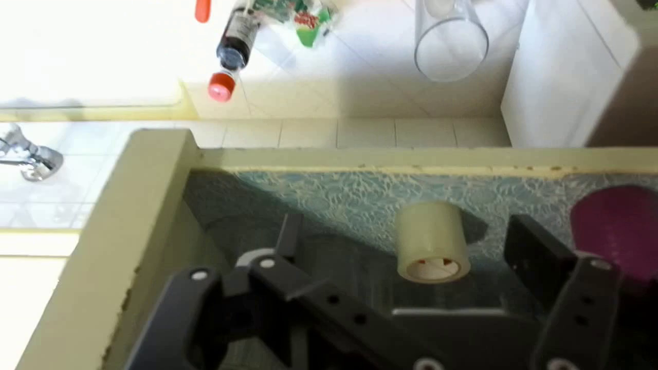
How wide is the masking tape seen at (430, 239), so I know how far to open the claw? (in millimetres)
58
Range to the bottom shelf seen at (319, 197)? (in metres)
0.316
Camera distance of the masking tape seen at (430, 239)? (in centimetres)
30.5
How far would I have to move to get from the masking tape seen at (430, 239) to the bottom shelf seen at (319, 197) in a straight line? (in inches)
3.8
